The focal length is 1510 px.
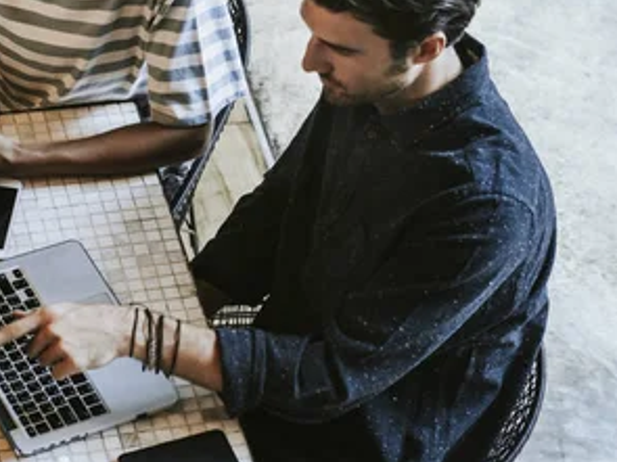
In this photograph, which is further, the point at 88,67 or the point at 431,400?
the point at 88,67

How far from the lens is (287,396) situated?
183 centimetres

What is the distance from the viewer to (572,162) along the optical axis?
140 inches

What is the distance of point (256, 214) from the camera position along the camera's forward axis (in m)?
2.24

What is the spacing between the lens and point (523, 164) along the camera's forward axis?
6.04 ft

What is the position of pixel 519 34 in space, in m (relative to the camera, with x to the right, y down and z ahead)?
(0.54, -0.50, 3.85)

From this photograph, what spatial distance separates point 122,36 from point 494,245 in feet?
2.62

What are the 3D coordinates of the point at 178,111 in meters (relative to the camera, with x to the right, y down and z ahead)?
(-0.19, -0.18, 2.21)

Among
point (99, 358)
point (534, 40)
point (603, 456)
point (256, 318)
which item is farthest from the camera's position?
point (534, 40)

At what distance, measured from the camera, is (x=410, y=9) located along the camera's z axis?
5.84 feet

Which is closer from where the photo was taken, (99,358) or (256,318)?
(99,358)

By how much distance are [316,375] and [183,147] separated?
52 centimetres

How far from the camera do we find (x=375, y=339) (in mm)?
1821

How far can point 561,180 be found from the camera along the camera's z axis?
3.50 meters

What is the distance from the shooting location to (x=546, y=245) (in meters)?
1.89

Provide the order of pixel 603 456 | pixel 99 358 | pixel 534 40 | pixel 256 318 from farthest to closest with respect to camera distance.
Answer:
1. pixel 534 40
2. pixel 603 456
3. pixel 256 318
4. pixel 99 358

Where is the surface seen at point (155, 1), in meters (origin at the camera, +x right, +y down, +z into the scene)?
(-0.23, -0.34, 2.23)

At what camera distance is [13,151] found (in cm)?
210

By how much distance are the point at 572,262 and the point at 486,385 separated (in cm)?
145

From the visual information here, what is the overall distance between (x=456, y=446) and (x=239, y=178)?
4.72 feet

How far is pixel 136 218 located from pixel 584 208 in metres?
1.61

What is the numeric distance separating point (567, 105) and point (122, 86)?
5.17 feet

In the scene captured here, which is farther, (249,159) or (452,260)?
(249,159)
